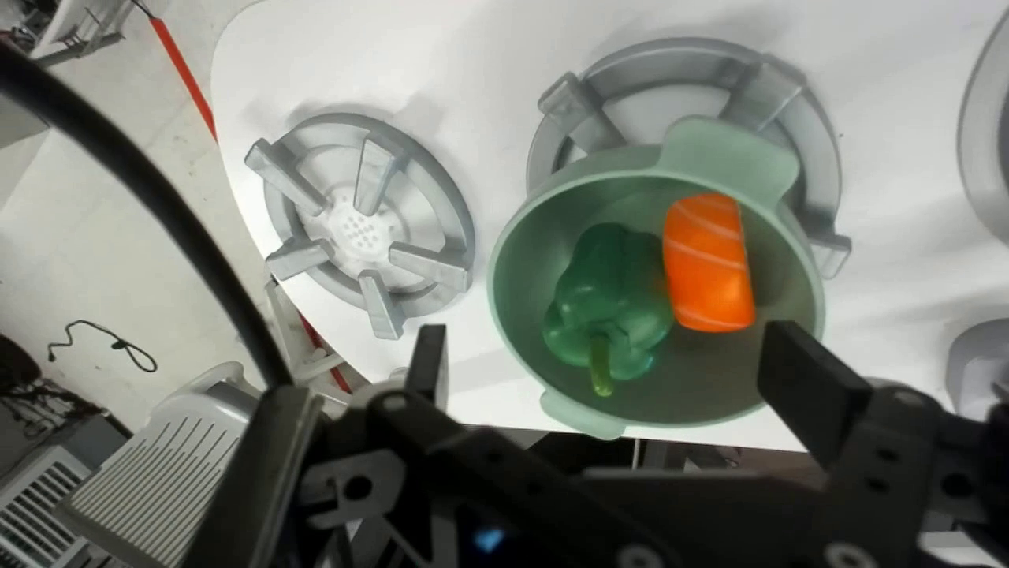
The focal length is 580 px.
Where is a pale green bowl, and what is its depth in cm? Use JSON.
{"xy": [526, 265], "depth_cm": 24.2}
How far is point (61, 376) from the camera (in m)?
2.94
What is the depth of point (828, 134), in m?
0.22
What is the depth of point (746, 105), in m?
0.21
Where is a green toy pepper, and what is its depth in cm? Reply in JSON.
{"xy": [603, 303], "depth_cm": 20.6}
